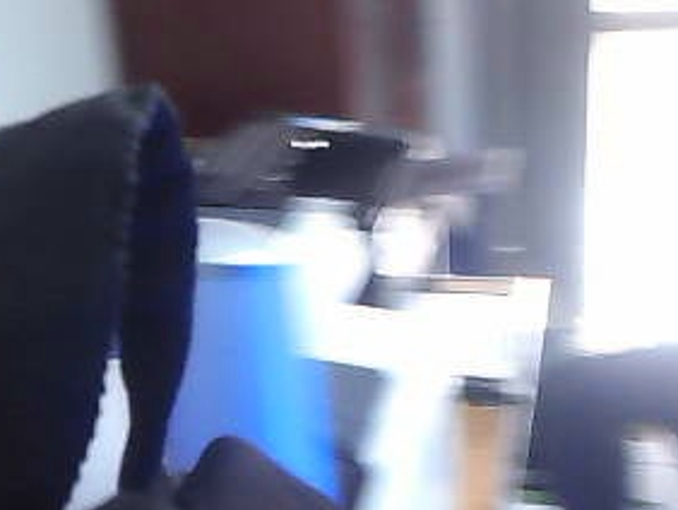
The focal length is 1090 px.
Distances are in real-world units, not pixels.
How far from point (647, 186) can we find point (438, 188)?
141.1cm

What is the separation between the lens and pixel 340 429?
82.6 cm

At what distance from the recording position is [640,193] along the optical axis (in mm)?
2635

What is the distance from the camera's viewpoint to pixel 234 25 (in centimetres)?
190.7

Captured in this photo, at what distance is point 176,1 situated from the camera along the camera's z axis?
1.88 meters

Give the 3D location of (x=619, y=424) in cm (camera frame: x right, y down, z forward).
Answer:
(18.1, 11.0, 72.9)

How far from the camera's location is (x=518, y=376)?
4.397 feet

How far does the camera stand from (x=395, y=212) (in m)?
1.30

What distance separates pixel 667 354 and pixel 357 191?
0.65 m

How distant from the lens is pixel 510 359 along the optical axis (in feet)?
4.47

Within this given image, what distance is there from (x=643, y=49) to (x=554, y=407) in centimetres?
193.0

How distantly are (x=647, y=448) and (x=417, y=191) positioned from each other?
647 mm

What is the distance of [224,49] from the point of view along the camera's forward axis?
191.8cm

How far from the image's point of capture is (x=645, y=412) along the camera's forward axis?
73.2cm

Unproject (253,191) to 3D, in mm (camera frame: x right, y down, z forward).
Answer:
(-106, -79, 1344)

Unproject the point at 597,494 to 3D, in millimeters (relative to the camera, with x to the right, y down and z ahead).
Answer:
(165, 154, 722)
